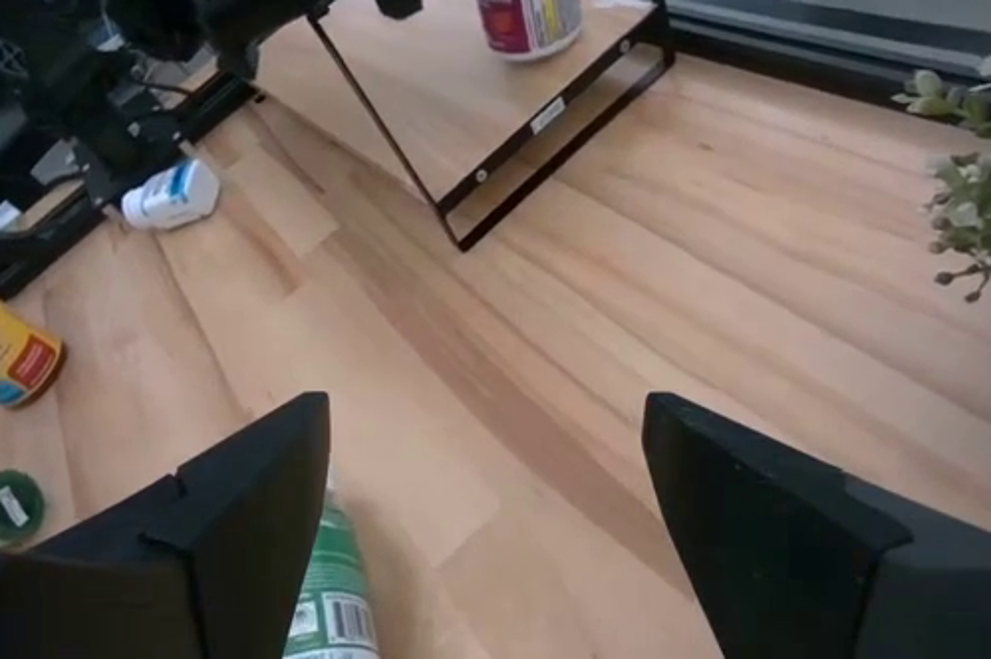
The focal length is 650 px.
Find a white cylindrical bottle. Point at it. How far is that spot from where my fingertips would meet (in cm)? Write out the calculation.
Where the fingertips would meet: at (496, 414), depth ≈ 10.9 cm
White cylindrical bottle: at (175, 199), depth ≈ 58.4 cm
Forward = object depth - fingertip depth = 58.4 - 10.9 = 47.5 cm
Right of the fingertips ≈ -24.5 cm
Down from the fingertips ≈ -11.5 cm
Total distance = √(forward² + right² + down²) = √(47.5² + (-24.5)² + (-11.5)²) = 54.7 cm
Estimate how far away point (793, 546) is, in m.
0.07
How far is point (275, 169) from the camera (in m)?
0.60
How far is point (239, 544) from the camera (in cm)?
6.9
